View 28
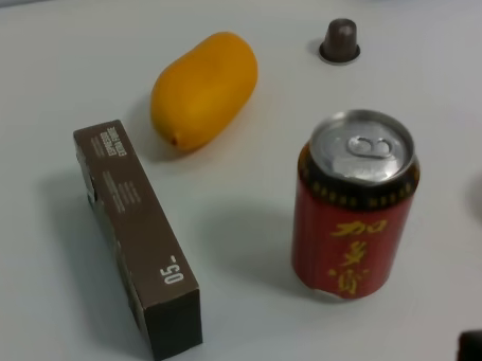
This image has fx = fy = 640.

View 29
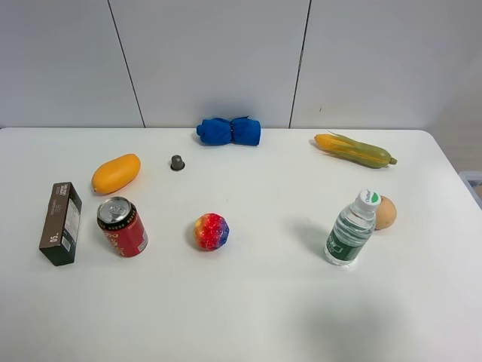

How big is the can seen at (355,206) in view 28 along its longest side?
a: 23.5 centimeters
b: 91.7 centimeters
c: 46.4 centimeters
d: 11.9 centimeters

d: 11.9 centimeters

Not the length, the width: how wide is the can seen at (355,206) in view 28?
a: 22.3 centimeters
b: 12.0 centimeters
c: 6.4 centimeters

c: 6.4 centimeters

